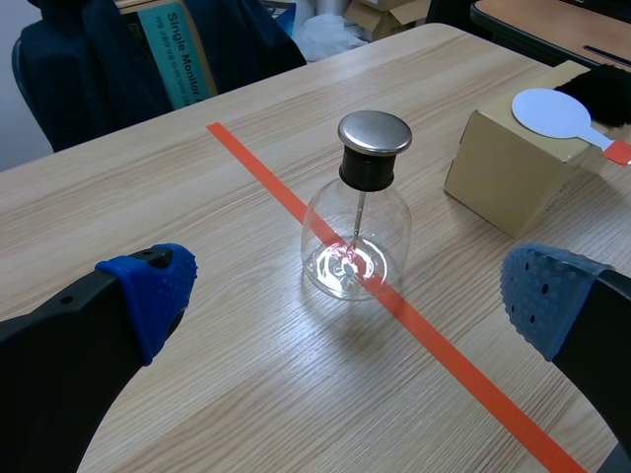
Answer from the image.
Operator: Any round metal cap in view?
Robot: Yep.
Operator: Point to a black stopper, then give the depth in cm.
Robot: x=367, y=172, 26.4 cm
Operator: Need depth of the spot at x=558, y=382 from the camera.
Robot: 30.5 cm.
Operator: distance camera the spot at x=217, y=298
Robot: 35.1 cm.
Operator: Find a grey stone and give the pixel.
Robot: I can't see the grey stone here.
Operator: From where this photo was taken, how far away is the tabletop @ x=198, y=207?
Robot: 42.4 cm.
